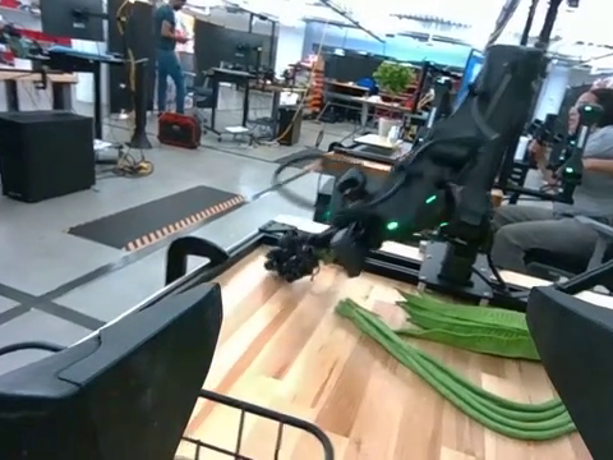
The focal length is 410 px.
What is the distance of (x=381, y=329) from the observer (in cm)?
54.5

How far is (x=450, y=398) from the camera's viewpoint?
447 millimetres

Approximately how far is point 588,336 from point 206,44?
18.764 ft

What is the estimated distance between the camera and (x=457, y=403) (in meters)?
0.441

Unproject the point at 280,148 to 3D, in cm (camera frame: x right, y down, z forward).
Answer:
(-32.8, -106.8, 553.1)

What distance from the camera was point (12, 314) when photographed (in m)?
1.916

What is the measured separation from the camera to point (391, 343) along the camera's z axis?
528 millimetres

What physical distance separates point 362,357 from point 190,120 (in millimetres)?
4933

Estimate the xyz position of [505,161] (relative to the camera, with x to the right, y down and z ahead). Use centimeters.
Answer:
(27.8, -9.5, 55.3)

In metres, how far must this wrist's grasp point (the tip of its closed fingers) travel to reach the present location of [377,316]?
0.487

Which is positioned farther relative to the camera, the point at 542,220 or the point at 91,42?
the point at 91,42

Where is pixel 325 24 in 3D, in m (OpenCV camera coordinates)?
(0.232, -2.452, 4.949)

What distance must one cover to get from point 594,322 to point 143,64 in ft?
15.424

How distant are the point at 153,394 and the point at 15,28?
444.8cm

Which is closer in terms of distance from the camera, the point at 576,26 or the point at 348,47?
the point at 576,26

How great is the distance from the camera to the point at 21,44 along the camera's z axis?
3488mm

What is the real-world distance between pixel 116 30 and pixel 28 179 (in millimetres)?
1781

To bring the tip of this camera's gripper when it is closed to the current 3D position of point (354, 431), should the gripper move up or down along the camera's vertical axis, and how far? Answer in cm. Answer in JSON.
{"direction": "down", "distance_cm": 17.9}

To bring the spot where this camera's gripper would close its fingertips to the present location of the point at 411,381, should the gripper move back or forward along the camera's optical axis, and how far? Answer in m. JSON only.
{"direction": "forward", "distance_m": 0.370}

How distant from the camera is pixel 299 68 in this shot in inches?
203.68

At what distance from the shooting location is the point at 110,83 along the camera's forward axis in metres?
4.294

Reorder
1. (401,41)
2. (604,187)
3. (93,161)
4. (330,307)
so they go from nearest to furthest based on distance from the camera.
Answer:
(330,307) → (604,187) → (93,161) → (401,41)

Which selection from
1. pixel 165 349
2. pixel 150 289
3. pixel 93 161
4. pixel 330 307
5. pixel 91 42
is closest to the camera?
pixel 165 349

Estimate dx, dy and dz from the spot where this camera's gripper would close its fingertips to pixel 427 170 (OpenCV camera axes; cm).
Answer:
(13.4, -9.6, 41.0)

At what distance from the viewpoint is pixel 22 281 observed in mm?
2156

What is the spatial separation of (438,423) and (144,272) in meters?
2.211

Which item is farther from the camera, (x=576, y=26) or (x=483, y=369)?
(x=576, y=26)
